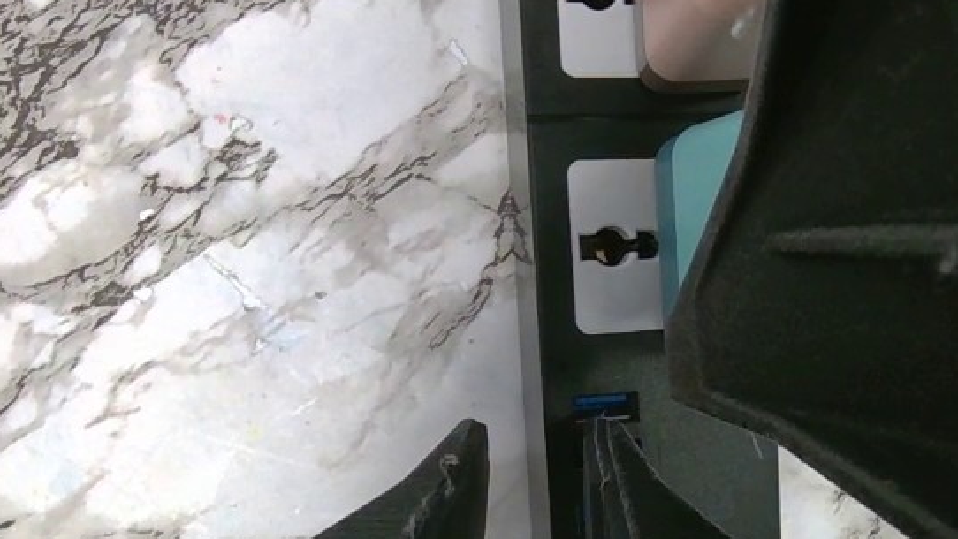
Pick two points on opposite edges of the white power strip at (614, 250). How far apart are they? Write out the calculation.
Real span ≈ 3.3 cm
Edge pixels: (610, 160), (619, 331)
Span in the image = √((619 - 610)² + (331 - 160)²) = 171 px
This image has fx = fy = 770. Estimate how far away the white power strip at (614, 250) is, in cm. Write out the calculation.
Depth = focal length × real span / span in the image = 770 × 3.3 / 171 = 14.9 cm
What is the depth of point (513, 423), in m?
0.182
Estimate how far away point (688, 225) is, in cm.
12.6
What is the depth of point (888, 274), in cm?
6.8
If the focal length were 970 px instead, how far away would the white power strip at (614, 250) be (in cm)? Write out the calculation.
Depth = focal length × real span / span in the image = 970 × 3.3 / 171 = 18.7 cm
